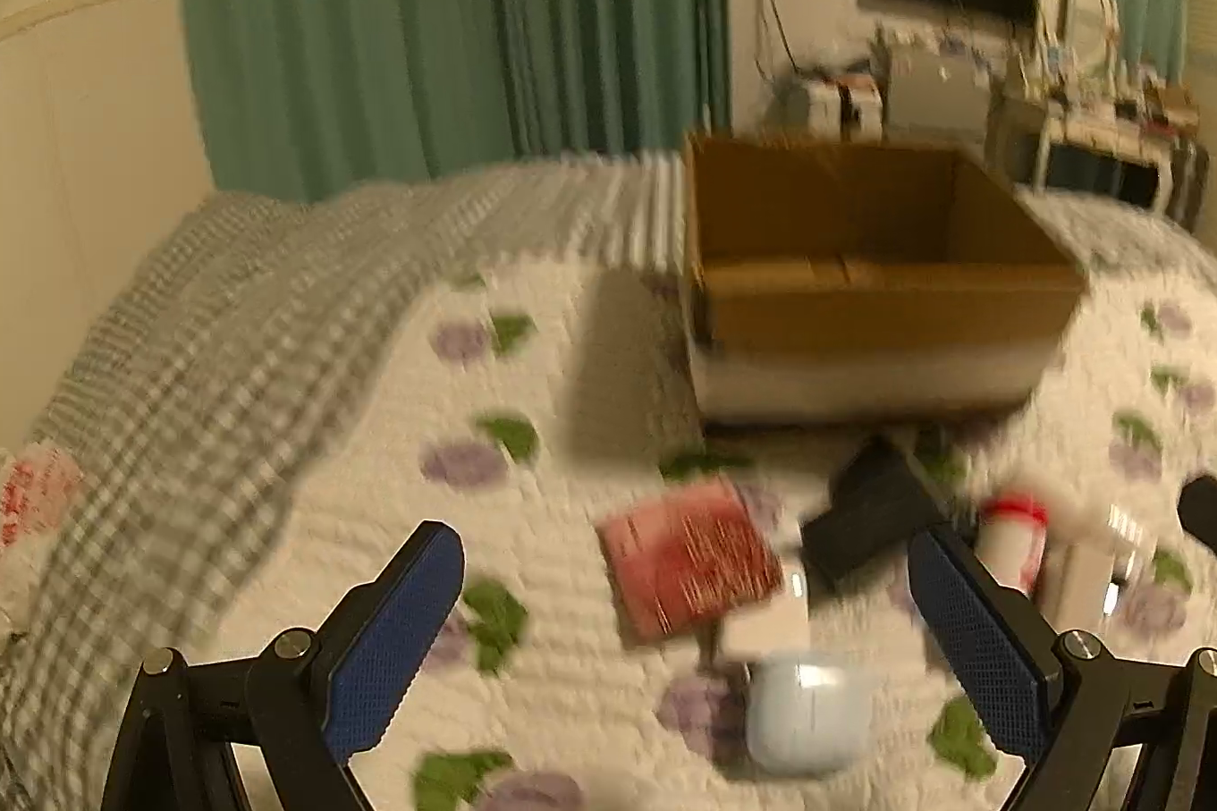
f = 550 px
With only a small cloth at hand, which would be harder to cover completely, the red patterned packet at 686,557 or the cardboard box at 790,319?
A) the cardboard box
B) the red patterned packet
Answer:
A
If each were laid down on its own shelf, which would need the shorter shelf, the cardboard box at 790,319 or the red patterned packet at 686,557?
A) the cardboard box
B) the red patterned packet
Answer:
B
